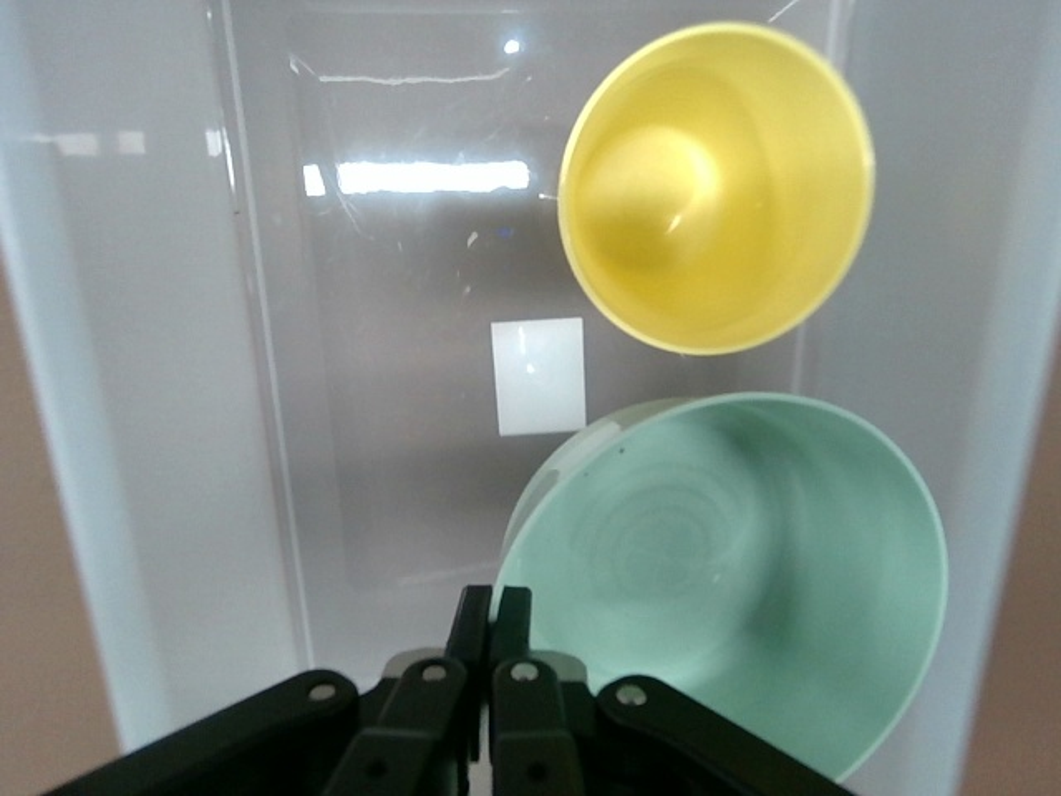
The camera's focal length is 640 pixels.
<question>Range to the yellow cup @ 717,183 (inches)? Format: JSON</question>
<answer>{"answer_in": 9.1}</answer>
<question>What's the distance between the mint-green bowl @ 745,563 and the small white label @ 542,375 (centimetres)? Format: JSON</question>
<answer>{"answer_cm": 10.2}</answer>
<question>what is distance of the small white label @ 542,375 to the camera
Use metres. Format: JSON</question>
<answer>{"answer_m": 0.254}</answer>
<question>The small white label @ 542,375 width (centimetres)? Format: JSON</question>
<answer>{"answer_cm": 3.5}</answer>
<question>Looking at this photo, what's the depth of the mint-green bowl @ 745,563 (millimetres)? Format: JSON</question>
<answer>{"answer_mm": 202}</answer>
